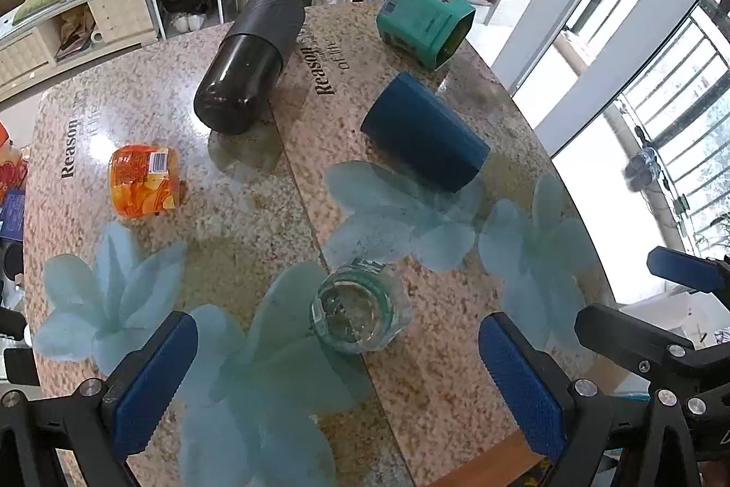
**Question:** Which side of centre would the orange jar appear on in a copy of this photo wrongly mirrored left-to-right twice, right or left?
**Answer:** left

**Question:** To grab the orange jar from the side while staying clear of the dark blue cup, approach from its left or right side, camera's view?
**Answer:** left

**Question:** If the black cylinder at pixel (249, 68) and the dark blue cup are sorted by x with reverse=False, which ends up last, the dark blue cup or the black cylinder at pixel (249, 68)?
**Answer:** the dark blue cup

